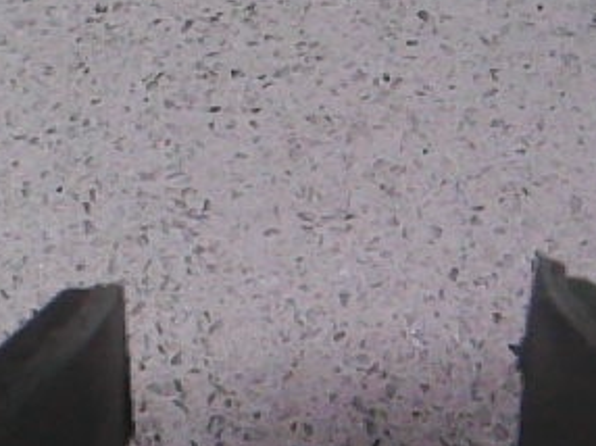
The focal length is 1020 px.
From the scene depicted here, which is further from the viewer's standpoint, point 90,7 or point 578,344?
point 90,7

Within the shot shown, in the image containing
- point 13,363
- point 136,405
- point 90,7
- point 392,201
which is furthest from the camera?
point 90,7

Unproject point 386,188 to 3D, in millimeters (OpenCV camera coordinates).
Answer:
(19, -7, 223)

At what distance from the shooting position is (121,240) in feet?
0.713

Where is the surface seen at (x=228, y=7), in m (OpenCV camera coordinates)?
(-0.017, -0.052, 0.244)

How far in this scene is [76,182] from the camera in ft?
0.733

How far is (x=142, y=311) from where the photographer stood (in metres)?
0.210

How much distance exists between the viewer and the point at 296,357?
0.206 metres

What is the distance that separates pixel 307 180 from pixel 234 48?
3.9cm

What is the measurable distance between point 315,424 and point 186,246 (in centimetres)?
4.6

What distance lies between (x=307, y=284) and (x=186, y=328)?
26 mm

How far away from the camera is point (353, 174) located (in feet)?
0.736

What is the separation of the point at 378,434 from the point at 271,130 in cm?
7.1

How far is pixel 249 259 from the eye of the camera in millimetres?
215

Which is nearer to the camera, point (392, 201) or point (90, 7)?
point (392, 201)

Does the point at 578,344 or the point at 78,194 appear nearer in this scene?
the point at 578,344

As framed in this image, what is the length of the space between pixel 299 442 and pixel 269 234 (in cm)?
4.4

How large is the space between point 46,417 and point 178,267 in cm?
11.9

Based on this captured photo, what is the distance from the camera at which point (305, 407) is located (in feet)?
0.663

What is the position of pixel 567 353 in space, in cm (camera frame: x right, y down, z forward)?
(2.8, 1.3, 10.7)

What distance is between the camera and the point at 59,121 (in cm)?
23.0

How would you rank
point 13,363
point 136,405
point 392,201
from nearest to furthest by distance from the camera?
1. point 13,363
2. point 136,405
3. point 392,201

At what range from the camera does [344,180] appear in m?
0.224
